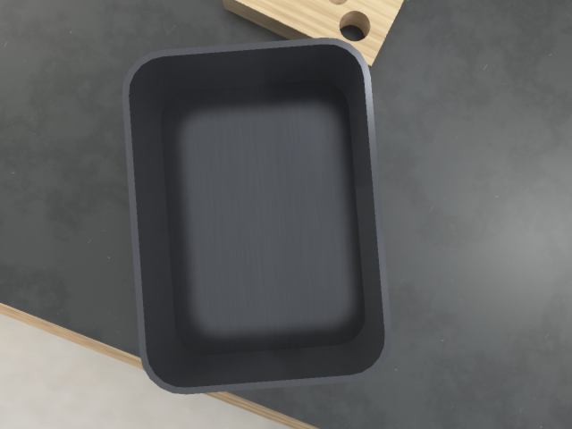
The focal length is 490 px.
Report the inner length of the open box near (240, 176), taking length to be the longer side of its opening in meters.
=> Around 0.306 meters.
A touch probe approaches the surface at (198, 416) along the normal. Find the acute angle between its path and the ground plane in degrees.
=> Around 0°.
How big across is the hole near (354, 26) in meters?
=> Around 0.034 meters.
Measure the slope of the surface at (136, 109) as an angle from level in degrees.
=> Around 90°.
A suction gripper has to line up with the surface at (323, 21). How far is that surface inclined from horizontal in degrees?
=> Around 0°.
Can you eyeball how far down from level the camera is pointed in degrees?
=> Around 88°.
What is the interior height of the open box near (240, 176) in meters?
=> Around 0.114 meters.
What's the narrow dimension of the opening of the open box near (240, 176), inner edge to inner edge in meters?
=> Around 0.219 meters.
